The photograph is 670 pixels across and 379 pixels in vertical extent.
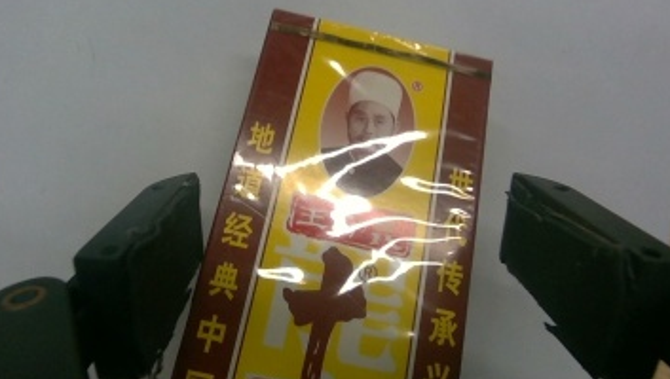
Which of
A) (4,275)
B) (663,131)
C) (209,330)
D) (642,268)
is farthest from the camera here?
(663,131)

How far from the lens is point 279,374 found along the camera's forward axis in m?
0.085

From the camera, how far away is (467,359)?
0.115m

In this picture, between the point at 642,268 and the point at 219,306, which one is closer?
the point at 642,268

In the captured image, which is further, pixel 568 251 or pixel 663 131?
pixel 663 131

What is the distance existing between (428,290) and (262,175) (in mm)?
45

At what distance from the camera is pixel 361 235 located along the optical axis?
0.305 feet

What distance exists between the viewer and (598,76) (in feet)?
0.457

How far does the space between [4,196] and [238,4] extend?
89 millimetres

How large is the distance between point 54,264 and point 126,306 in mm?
64

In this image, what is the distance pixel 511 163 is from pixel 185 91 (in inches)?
4.01

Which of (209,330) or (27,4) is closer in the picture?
(209,330)

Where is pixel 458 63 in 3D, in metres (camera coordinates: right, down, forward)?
(0.032, -0.033, 0.107)

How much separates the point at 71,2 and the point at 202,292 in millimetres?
106

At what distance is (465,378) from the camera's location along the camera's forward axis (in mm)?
114

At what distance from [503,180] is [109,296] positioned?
0.355 ft

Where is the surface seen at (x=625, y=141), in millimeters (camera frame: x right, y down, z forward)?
(92, -16, 135)

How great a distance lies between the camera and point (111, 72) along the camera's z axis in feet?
0.397

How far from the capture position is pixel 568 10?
14.5cm

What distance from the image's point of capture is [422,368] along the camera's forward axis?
0.089 metres

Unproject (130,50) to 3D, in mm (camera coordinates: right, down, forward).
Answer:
(-64, -43, 123)

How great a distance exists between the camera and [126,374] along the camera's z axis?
64 millimetres

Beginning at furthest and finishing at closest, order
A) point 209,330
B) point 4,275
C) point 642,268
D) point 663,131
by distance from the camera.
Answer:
point 663,131 → point 4,275 → point 209,330 → point 642,268
